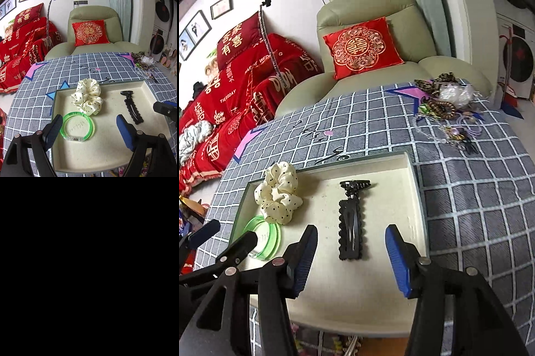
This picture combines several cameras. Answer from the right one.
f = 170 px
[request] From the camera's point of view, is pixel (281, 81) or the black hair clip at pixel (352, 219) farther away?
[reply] Pixel (281, 81) lies farther out.
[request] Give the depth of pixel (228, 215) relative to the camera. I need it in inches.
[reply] Roughly 11.6 inches from the viewpoint.
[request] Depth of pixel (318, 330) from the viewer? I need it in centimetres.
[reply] Pixel (318, 330) sits about 11.3 centimetres away.
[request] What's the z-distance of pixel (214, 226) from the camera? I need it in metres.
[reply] I'd say 0.155 metres.
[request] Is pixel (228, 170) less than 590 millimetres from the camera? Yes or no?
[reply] Yes.
